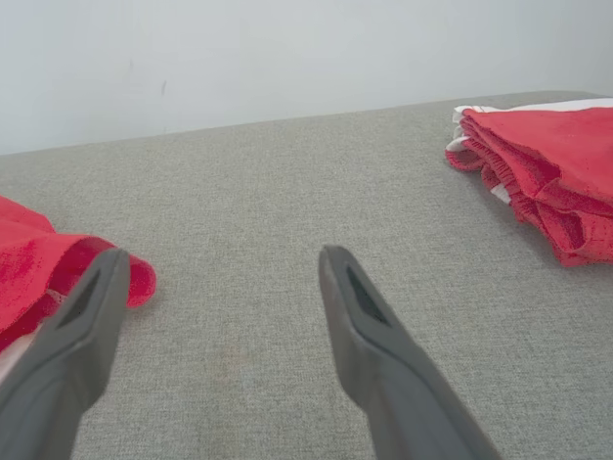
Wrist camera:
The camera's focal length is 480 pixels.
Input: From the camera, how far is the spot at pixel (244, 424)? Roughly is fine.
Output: Somewhere near 21 centimeters.
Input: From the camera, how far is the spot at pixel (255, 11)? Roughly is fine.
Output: Somewhere near 56 centimeters.
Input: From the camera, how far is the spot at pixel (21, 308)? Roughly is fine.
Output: Somewhere near 20 centimeters.
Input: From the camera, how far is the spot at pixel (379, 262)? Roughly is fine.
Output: Somewhere near 28 centimeters.
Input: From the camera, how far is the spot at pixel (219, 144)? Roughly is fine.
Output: Somewhere near 43 centimeters.
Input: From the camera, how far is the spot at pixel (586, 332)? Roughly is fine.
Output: Somewhere near 24 centimeters.
